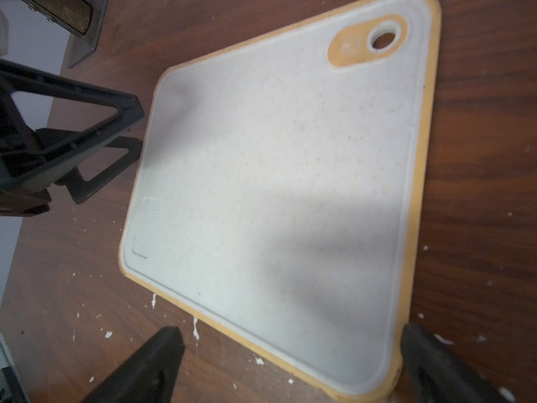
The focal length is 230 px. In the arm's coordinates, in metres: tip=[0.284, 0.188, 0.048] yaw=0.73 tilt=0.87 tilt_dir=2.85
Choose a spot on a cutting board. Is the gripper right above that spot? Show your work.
Cutting board: pixel (271, 232)
Going straight down, the gripper lands at: (311, 316)
Offset right in the image: about -0.025 m
Offset up in the image: about 0.043 m
Image right, in the arm's axes = (cos(yaw), sin(yaw)) = (cos(0.73), sin(0.73)) = (0.745, 0.667)
Image up, in the arm's axes = (-sin(yaw), cos(yaw)) = (-0.667, 0.745)
Move = offset right * image right + offset up * image up = -0.025 * (0.745, 0.667) + 0.043 * (-0.667, 0.745) = (-0.047, 0.015) m
New position = tip + move = (0.284, 0.188) + (-0.047, 0.015) = (0.237, 0.203) m
Length of the move = sqrt((-0.047)^2 + 0.015^2) = 0.049 m
Lined up (within 0.02 m)? 0.049 >= 0.02, so no
